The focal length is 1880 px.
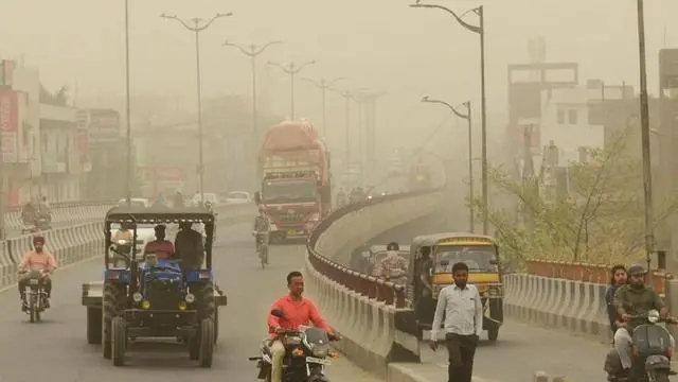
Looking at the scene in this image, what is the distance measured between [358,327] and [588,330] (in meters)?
10.6

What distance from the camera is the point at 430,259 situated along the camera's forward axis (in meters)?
34.1

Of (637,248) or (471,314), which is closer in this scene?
(471,314)

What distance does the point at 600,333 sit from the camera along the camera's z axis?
1468 inches

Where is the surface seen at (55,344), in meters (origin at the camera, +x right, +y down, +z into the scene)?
(-4.58, 2.47, 30.39)

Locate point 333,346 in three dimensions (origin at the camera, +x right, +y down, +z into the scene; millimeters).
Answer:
(-95, 2531, 30688)

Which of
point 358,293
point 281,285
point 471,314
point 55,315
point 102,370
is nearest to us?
point 471,314

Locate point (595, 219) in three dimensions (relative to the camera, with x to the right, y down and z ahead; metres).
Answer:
(9.80, 1.07, 71.75)

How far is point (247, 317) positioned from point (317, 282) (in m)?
2.71

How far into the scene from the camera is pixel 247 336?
32.9 metres

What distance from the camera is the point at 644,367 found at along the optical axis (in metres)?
18.0

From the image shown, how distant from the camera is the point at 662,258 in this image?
102 ft

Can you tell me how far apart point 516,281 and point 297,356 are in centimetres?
3320

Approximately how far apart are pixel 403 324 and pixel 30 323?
13516 millimetres

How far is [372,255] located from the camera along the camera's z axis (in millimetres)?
52938

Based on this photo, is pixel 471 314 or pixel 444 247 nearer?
pixel 471 314

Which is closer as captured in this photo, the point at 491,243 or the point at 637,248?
the point at 491,243

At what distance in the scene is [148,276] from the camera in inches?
1027

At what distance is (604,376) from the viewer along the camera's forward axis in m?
27.0

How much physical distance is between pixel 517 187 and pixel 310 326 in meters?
50.2

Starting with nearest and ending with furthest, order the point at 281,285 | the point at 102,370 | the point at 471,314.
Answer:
the point at 471,314 → the point at 102,370 → the point at 281,285

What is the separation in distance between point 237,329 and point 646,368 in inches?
702

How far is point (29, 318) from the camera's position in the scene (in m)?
36.7
